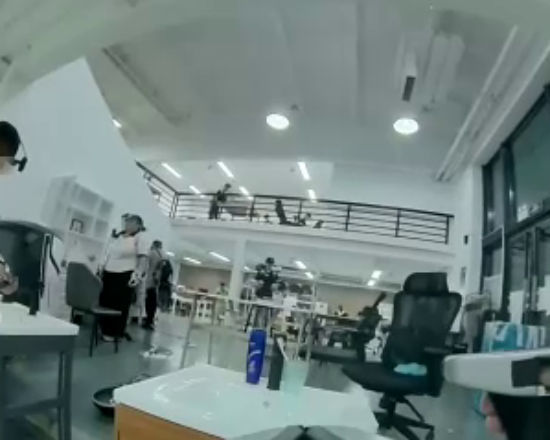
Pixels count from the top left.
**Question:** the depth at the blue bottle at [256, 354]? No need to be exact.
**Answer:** 77 cm

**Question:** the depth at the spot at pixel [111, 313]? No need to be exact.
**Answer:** 231 cm

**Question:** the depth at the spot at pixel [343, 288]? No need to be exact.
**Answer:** 641 cm

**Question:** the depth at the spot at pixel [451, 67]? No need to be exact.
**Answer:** 409 cm

